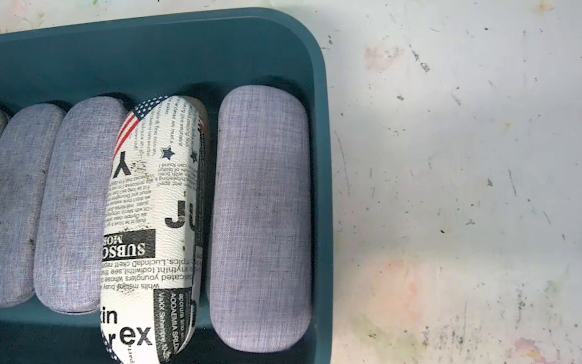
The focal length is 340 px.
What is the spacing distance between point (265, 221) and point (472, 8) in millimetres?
254

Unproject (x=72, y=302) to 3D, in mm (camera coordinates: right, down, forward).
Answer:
(-153, 78, 214)

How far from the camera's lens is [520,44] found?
303 mm

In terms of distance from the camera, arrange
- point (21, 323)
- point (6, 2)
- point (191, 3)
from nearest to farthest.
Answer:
point (21, 323), point (191, 3), point (6, 2)

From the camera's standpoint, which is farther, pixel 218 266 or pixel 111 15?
pixel 111 15

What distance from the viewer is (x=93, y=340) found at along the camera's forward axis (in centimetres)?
23.9

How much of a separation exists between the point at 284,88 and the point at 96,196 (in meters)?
0.166

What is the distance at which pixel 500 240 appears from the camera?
0.838ft

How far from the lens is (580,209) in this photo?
0.854 feet

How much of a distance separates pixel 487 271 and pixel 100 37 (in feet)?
1.046

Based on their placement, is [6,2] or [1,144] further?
[6,2]

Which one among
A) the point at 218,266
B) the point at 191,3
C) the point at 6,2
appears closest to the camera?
the point at 218,266

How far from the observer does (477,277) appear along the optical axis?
248mm

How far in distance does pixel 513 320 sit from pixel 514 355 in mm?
21

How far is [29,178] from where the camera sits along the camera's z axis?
0.246 meters

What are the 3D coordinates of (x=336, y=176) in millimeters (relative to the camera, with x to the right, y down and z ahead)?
(34, -2, 276)

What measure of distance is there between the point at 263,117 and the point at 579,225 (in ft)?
0.752

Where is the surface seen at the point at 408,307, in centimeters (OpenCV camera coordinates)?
(8.1, 8.4, 24.3)

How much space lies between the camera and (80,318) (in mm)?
245

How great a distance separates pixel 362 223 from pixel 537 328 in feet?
0.419

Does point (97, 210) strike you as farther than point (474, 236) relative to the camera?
No

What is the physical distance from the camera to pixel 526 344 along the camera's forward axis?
23.4cm

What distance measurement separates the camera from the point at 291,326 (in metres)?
0.186
